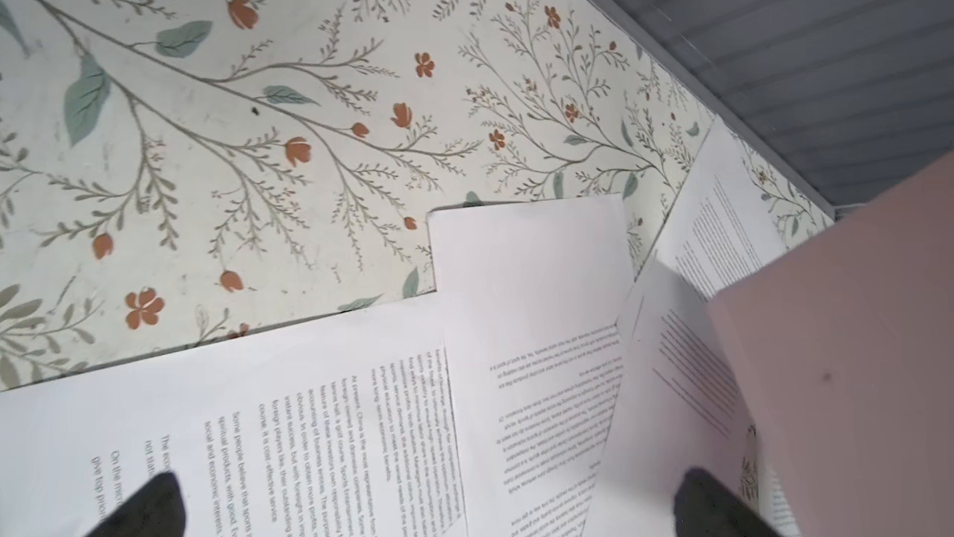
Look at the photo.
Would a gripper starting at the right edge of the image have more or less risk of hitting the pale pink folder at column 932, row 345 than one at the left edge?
more
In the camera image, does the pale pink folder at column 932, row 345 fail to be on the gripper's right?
no
